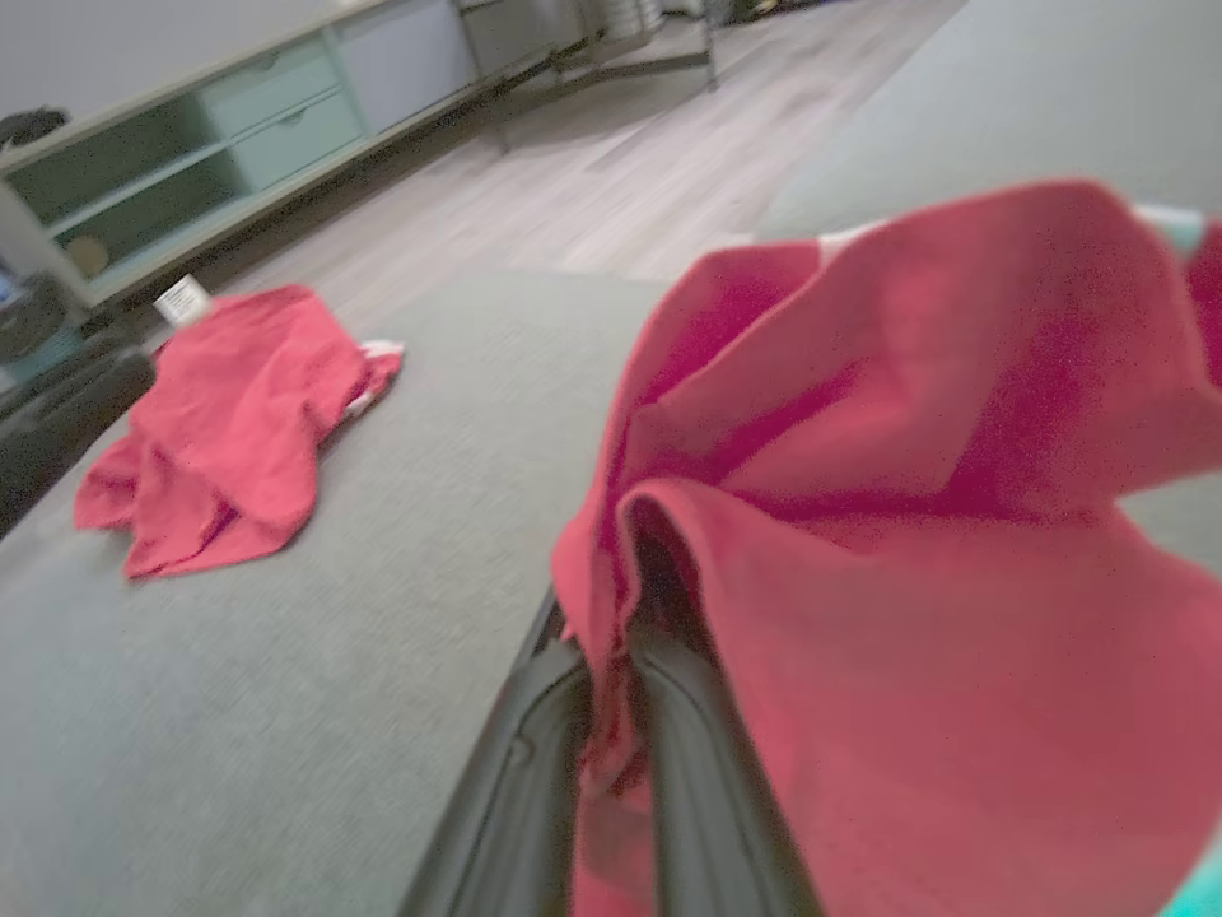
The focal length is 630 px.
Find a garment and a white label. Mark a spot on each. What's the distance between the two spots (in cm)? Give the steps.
Garment: pixel (201, 482), depth ≈ 36.9 cm
White label: pixel (183, 303), depth ≈ 42.4 cm
Difference across the image ≈ 13.5 cm
Depth difference = 42.4 - 36.9 = 5.5 cm
Total distance = √(difference across the image² + depth difference²) = √(13.5² + 5.5²) = 14.6 cm
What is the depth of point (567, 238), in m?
1.492
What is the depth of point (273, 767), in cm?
24.7
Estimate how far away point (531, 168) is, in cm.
192.9
